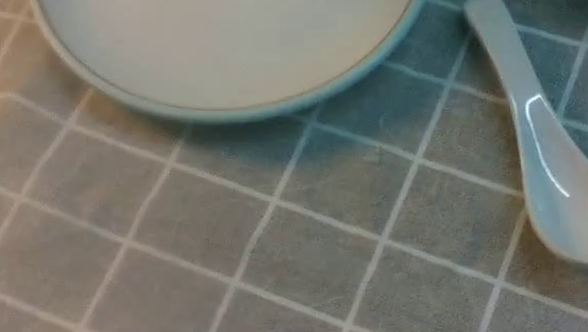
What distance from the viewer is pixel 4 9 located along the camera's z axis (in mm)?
444

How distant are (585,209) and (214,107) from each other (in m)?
0.156

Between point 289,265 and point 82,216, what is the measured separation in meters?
0.089

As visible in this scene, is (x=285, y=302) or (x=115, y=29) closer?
(x=285, y=302)

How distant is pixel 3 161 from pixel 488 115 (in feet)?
0.681

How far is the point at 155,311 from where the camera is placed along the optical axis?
0.371 m

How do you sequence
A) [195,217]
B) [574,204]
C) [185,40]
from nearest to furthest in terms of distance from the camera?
[574,204] < [195,217] < [185,40]

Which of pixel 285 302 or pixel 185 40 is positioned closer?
pixel 285 302

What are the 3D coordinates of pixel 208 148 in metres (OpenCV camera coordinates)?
(-0.036, -0.007, 0.401)

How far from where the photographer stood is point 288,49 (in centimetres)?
40.9

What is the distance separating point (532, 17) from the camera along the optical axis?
0.412m

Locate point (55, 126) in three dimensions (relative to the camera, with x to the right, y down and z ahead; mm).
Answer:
(-102, -17, 413)

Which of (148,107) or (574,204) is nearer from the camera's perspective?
(574,204)

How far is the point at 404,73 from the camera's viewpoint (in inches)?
16.00

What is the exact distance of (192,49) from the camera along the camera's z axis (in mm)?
414

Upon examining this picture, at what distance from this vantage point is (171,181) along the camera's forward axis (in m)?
0.396

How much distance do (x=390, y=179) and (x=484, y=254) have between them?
5.0cm

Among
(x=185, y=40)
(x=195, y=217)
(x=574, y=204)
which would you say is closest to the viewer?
(x=574, y=204)

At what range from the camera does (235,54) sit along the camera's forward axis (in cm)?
41.0

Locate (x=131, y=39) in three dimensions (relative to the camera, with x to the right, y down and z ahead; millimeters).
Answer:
(-71, -56, 419)

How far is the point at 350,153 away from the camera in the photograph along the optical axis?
0.391 m

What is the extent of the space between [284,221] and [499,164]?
3.62 inches

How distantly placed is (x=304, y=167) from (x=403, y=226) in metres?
0.050
